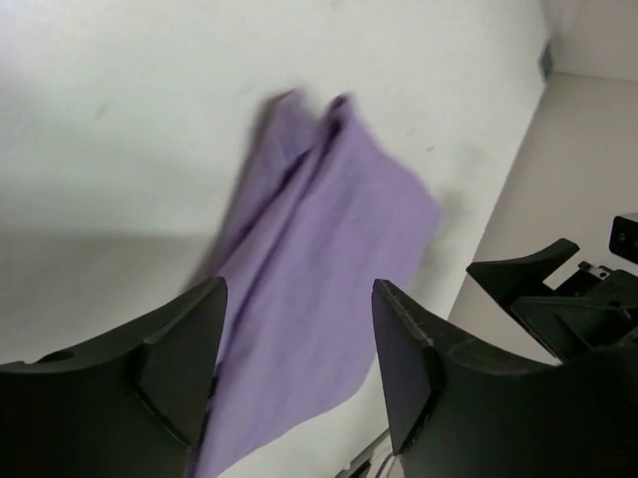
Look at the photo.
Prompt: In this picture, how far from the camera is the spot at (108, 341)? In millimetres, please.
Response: 85 mm

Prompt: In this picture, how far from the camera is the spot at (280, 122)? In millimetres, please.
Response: 198 mm

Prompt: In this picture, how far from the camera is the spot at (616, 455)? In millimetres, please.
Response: 35 mm

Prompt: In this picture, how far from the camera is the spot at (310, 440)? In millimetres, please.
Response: 442 mm

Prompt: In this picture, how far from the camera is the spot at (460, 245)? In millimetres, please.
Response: 616 mm

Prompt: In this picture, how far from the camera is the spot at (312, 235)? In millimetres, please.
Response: 253 mm

